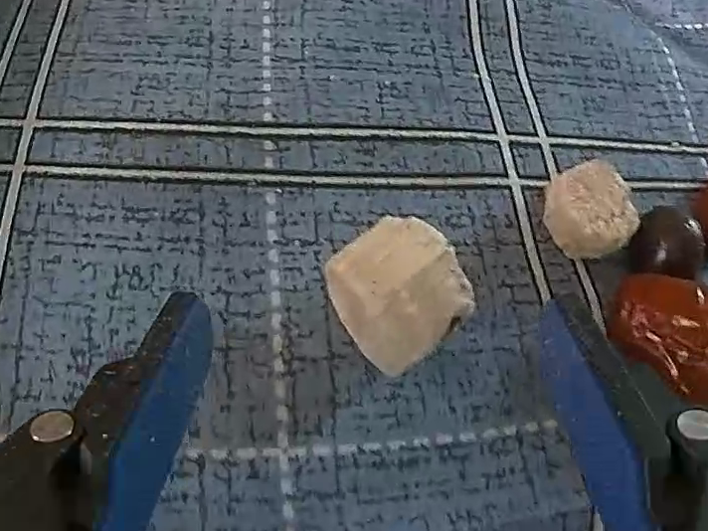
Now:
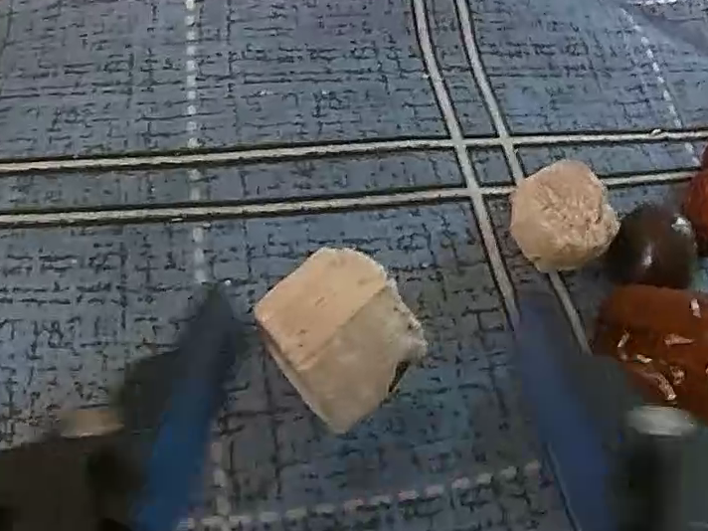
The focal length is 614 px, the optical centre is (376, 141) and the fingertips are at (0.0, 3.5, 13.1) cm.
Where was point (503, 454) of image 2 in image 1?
[527, 410]
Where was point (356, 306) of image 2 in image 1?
[420, 266]
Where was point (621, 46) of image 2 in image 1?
[650, 64]
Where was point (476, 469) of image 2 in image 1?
[504, 422]
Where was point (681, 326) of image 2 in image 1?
[687, 312]
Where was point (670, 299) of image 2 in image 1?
[679, 287]
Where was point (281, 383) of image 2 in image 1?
[341, 333]
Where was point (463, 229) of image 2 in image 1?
[503, 213]
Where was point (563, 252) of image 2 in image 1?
[589, 240]
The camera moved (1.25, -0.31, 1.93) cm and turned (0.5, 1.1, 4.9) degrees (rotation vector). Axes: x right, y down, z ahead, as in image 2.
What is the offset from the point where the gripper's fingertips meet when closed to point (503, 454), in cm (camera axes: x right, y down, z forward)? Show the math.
Same point in image 1: (527, 410)
Lens distortion: too large to triangulate
Depth ≈ 11.4 cm
Right of the camera ≈ 2.7 cm
Down from the camera ≈ 6.5 cm
Offset = (right, down, depth) - fingertips = (2.7, 6.5, 11.4) - (0.0, 3.5, 13.1) = (2.7, 3.0, -1.7) cm
Would the fingertips close on that exact spot? no
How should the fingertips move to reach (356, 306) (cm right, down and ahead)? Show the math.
Same point in image 1: (420, 266)
Lens distortion: small
With the camera's turn undone = (420, 266) rotated by (-0.5, -1.1, -4.9) degrees = (419, 268)
Disparity in x = 419 - 356 = 63 px
Pixels from centre = 419 - 376 = 43 px
Depth = (focal length · move right - pixels from centre · move ahead) / disparity = (614 · 1.25 - 43 · 1.93) / 63 = (767.5 - 82.99) / 63 = 684.51 / 63 = 10.9 cm
Right of the camera = (x - centre x) · depth / focal length = (356 - 376) · 10.9 / 614 = -0.4 cm
Down from the camera = (y - centre y) · depth / focal length = (306 - 141) · 10.9 / 614 = 2.9 cm
Offset = (right, down, depth) - fingertips = (-0.4, 2.9, 10.9) - (0.0, 3.5, 13.1) = (-0.4, -0.6, -2.2) cm
Would the fingertips close on that exact spot? maybe
